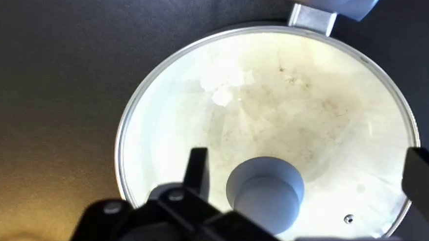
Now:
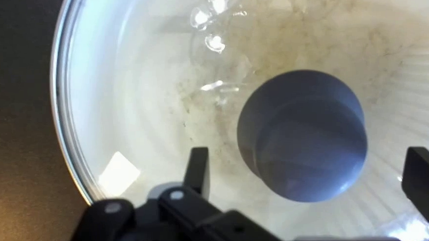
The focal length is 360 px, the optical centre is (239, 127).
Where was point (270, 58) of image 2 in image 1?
[254, 126]
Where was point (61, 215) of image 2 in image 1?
hidden
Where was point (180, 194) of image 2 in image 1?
on the gripper
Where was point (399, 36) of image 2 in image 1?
[345, 104]
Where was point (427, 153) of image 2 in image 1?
on the gripper
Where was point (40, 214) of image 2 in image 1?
hidden
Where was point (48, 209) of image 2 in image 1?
hidden
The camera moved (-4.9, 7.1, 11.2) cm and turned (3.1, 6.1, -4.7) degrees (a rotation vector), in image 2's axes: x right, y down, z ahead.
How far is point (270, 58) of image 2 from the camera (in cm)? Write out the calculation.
Match in image 1: (254, 126)
Lens distortion: small
Corrected for the turn = (254, 126) rotated by (-3.1, -6.1, 4.7) degrees = (215, 145)
Parallax in y = 145 - 58 = 87 px
Pixels from centre = 145 - 127 = 18 px
Depth = (focal length * move down - pixels from centre * move ahead) / parallax = (360 * 7.1 - 18 * 11.2) / 87 = (2556 - 201.6) / 87 = 2354.4 / 87 = 27.1 cm
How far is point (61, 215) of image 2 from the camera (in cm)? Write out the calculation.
Match in image 1: hidden, so can't triangulate
Depth by eye: about 31.6 cm
